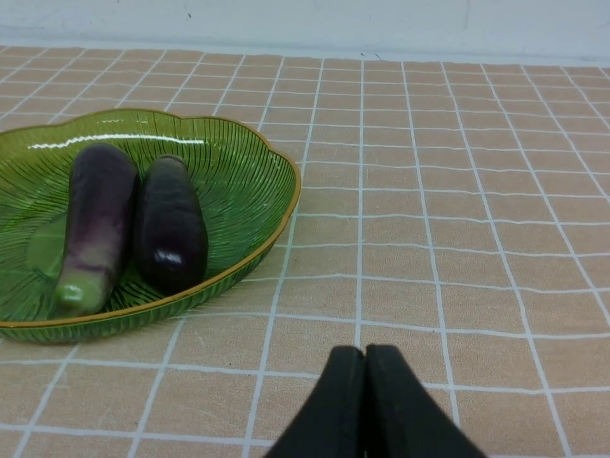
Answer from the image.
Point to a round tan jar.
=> Not in the image.
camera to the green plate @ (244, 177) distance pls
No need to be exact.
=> About 44 cm.
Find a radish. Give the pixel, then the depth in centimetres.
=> Not visible.
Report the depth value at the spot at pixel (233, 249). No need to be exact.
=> About 39 cm.
